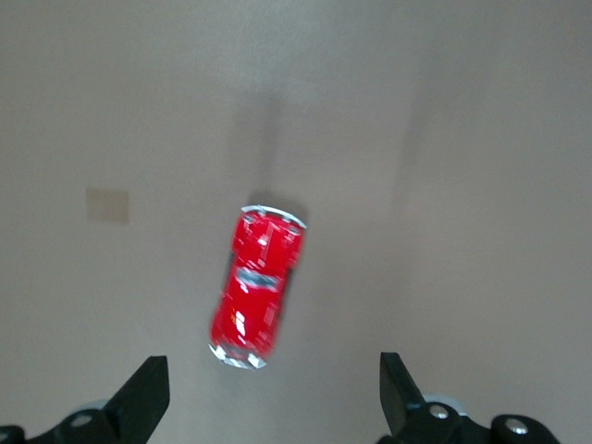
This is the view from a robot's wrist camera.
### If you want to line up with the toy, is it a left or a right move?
left

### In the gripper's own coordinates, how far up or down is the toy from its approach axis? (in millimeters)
up: 17 mm

